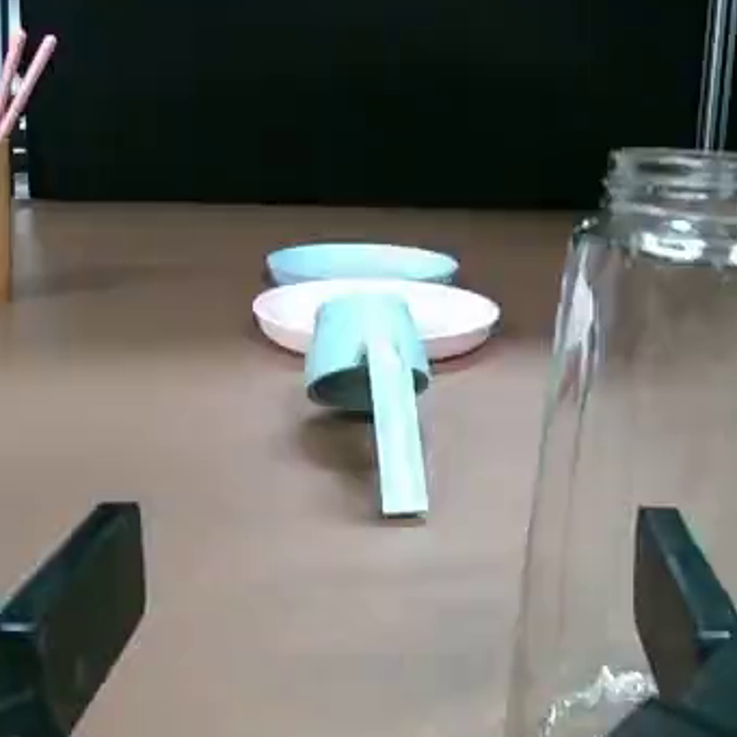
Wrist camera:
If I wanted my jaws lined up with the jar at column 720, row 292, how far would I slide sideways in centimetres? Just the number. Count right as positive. 6.6
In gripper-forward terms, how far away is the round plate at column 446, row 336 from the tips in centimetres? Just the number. 40.8
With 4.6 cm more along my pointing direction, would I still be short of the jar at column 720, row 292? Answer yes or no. no
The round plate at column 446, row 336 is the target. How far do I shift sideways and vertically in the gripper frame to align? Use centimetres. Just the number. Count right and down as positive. 0.7, 6.3
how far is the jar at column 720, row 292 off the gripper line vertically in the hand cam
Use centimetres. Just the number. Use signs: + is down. -3.9
